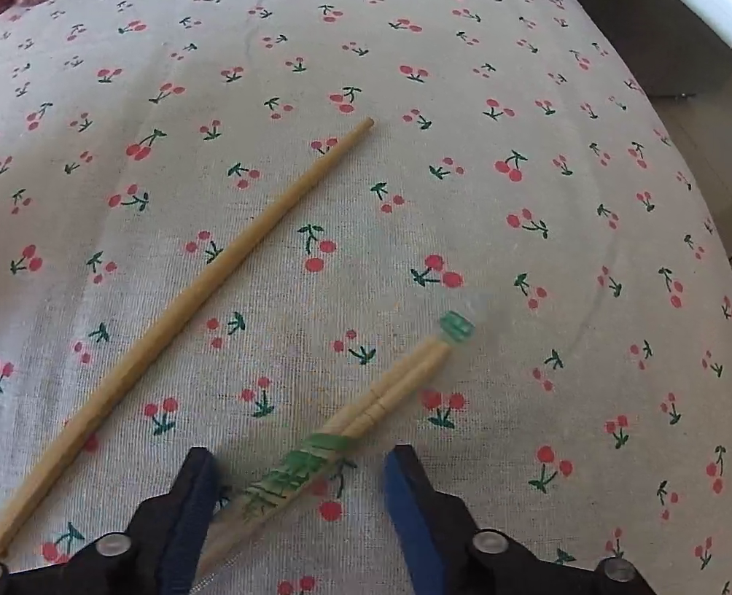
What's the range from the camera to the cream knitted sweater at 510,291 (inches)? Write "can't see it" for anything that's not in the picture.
can't see it
